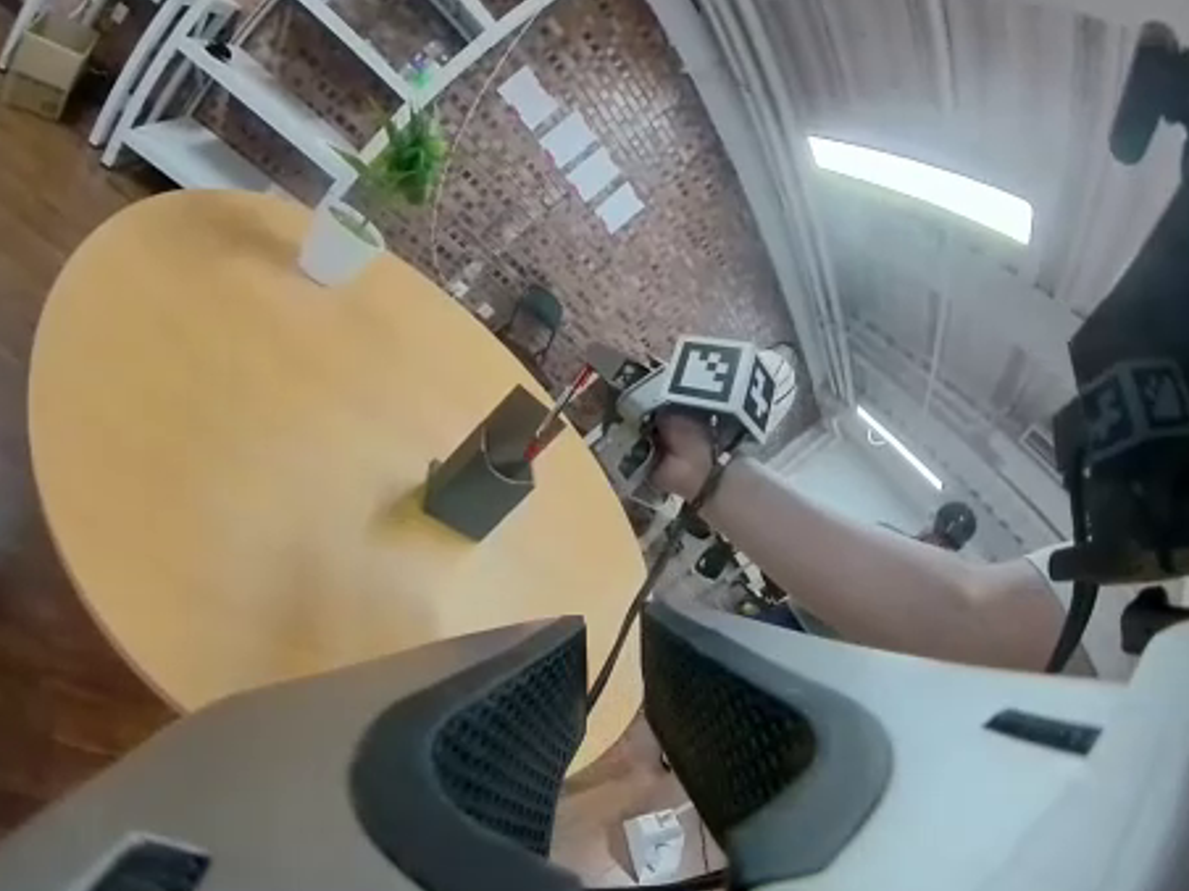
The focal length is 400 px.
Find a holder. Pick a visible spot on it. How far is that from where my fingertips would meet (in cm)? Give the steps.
Where the fingertips would meet: at (638, 604), depth ≈ 11.0 cm
Holder: at (482, 484), depth ≈ 40.9 cm
Forward = object depth - fingertip depth = 40.9 - 11.0 = 29.9 cm
Right of the fingertips ≈ -14.5 cm
Down from the fingertips ≈ 1.3 cm
Total distance = sqrt(forward^2 + right^2 + down^2) = sqrt(29.9^2 + (-14.5)^2 + 1.3^2) = 33.3 cm
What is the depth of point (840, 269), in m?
2.959
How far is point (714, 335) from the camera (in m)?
3.448
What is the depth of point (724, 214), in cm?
268.3
